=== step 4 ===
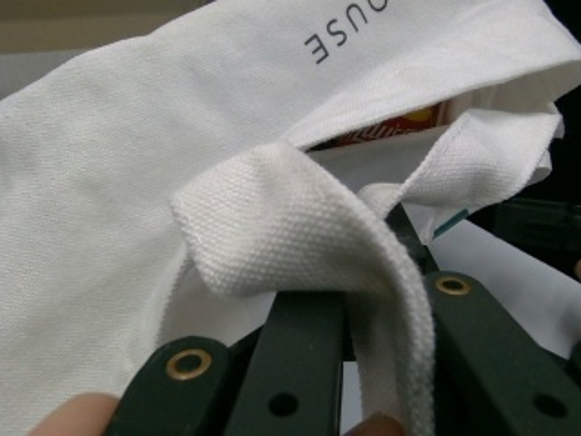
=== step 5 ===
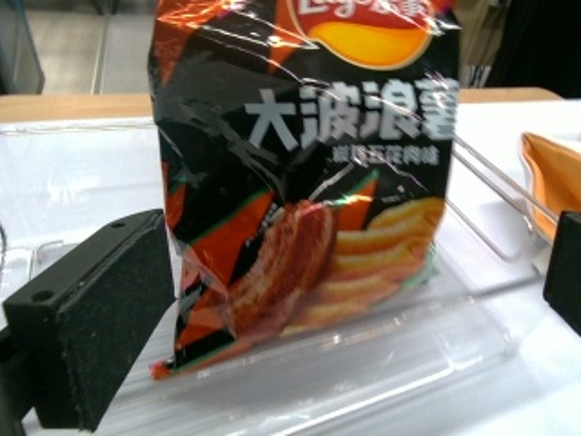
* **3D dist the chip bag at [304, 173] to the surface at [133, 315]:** 87 millimetres.
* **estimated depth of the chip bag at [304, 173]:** 150 millimetres.
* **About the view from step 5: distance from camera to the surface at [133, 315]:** 80 millimetres.
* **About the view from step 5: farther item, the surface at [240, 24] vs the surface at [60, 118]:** The surface at [60, 118].
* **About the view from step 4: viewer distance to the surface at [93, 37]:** 1481 millimetres.
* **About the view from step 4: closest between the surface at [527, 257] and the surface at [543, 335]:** The surface at [543, 335].
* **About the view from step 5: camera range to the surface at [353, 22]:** 147 millimetres.
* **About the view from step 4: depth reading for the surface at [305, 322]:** 67 millimetres.
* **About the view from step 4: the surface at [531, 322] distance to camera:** 292 millimetres.
